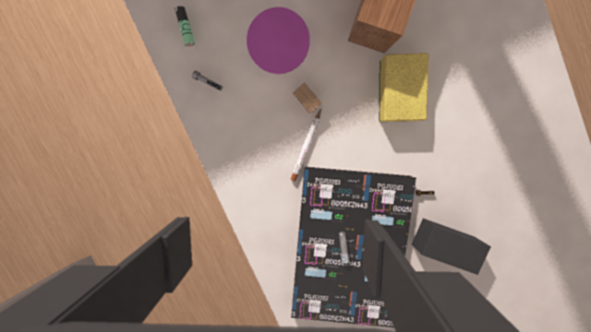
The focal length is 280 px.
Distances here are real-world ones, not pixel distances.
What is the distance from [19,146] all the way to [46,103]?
259 millimetres

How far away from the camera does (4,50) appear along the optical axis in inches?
52.15

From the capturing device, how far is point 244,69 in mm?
401

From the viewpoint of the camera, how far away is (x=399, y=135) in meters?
0.406

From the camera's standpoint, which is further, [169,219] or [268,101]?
[169,219]

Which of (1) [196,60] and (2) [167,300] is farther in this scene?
(2) [167,300]

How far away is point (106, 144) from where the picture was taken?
1366 millimetres

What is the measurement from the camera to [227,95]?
1.331 ft

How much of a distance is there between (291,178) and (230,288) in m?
1.243

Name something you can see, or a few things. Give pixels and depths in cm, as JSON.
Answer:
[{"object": "book", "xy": [319, 243], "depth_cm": 41.3}, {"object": "pen", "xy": [306, 146], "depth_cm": 40.3}, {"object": "bolt", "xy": [206, 80], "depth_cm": 39.4}, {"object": "sponge", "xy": [404, 88], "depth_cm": 36.8}, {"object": "block", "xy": [307, 98], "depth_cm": 38.2}, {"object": "battery", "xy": [343, 247], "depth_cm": 40.2}]

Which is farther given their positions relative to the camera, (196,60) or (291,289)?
(291,289)

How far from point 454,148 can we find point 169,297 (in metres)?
1.548

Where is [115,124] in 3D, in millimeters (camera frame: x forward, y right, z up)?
(1354, -871, 199)

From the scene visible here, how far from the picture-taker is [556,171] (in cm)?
40.6

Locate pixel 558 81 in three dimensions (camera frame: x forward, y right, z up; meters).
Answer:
(0.391, 0.368, 0.118)

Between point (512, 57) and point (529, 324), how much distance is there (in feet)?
1.333

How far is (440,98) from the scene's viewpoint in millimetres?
398

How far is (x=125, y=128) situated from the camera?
1355 mm
